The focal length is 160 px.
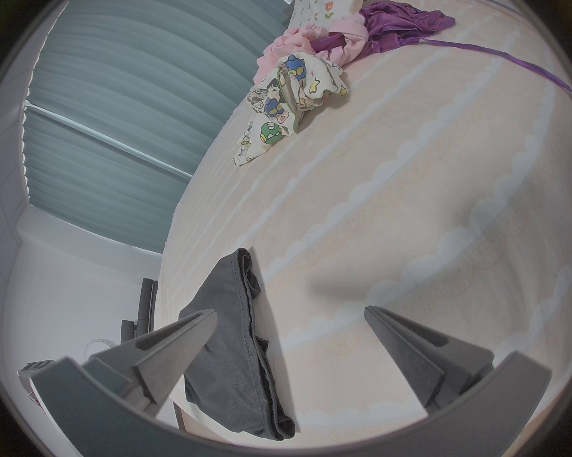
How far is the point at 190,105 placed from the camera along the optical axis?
102.8 cm

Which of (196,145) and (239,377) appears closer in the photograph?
(239,377)

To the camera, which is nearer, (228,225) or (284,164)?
(284,164)

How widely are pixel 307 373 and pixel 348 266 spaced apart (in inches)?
3.85

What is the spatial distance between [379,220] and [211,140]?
5.398ft

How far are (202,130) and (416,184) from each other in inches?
64.49

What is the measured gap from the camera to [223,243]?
0.29m

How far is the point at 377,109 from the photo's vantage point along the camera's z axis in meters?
0.14

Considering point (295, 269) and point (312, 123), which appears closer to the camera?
point (295, 269)

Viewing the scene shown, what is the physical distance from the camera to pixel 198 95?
3.242 feet

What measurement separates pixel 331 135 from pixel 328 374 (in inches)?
9.53

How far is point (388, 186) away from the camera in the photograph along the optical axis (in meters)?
0.11

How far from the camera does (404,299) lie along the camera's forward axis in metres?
0.08

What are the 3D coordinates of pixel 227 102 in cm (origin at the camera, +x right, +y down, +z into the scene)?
(-49.1, -105.8, 111.1)

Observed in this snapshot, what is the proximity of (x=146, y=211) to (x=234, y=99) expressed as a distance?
1628mm

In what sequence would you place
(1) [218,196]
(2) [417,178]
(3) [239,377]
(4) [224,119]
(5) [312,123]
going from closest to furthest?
(2) [417,178] → (3) [239,377] → (5) [312,123] → (1) [218,196] → (4) [224,119]

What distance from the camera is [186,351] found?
57 mm

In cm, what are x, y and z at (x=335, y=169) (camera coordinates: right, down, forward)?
(5.1, -6.1, 15.8)

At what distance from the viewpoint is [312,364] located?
10.8 centimetres

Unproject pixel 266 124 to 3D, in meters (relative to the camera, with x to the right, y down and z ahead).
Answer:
(-0.034, -0.179, 0.249)

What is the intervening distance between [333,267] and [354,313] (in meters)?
0.04

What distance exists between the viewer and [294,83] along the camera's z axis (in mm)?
172

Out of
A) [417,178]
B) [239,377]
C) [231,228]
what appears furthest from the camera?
[231,228]
